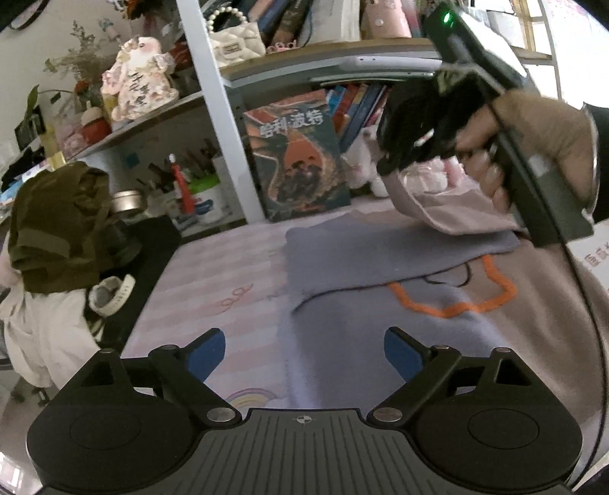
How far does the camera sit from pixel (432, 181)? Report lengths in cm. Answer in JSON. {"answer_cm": 49.6}
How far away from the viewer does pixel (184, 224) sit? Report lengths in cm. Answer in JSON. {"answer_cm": 64.6}
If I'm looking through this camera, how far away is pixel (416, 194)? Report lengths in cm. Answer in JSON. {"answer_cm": 50.2}
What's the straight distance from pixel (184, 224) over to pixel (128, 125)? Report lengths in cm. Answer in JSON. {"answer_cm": 28.3}
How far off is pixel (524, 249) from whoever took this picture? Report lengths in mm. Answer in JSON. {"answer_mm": 290}
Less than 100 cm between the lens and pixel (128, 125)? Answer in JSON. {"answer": true}
